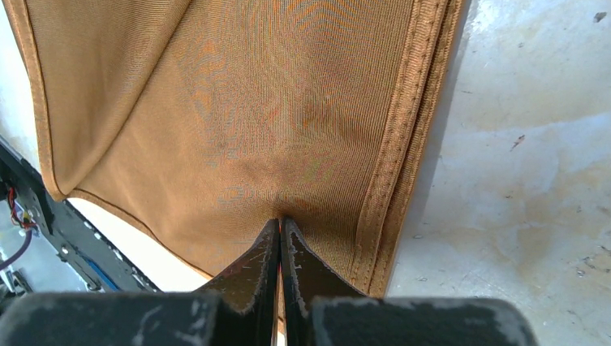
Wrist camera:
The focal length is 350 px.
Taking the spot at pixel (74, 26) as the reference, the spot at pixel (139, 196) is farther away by 4 cm.
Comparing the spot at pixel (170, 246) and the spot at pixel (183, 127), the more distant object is the spot at pixel (170, 246).
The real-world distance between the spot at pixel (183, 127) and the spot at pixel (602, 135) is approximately 15 cm.
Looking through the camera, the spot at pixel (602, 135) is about 8 cm away.
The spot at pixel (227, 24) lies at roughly 13 cm from the camera.
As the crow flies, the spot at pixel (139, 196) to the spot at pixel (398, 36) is 19 cm.
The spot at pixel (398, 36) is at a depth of 9 cm.
